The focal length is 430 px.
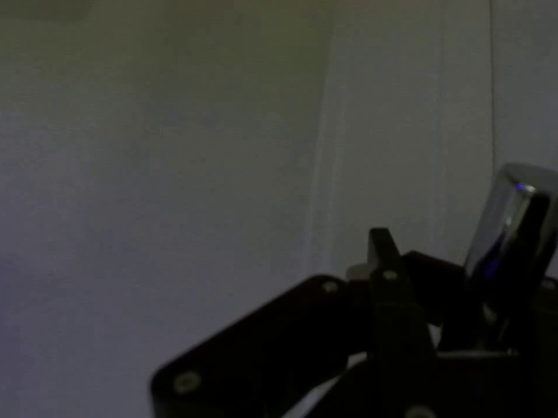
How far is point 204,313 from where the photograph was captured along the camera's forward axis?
0.31 m

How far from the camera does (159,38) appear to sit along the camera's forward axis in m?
0.42

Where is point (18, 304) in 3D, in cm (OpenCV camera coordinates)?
(-19.4, 7.2, 33.6)

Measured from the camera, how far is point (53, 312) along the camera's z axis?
33.2cm

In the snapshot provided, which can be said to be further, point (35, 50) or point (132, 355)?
point (35, 50)

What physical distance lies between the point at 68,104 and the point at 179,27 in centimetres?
12.5

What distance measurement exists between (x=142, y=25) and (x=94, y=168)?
0.501 ft

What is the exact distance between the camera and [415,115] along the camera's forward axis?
10.22 inches

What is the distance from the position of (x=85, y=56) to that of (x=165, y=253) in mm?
211

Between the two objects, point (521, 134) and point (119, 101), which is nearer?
point (521, 134)

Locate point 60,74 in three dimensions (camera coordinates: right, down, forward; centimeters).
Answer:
(-19.8, -12.2, 40.5)

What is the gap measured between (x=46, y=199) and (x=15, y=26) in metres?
0.18

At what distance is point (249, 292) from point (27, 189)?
0.21 meters

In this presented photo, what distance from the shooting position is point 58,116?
391 millimetres

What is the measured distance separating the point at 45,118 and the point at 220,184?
0.17m

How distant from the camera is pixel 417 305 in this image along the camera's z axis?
0.10m

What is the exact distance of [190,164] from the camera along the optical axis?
36.3cm

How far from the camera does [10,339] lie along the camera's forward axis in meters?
0.33

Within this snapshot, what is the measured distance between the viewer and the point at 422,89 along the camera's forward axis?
265 millimetres

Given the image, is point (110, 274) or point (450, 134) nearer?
point (450, 134)

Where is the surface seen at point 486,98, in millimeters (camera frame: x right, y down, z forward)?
(130, -69, 260)
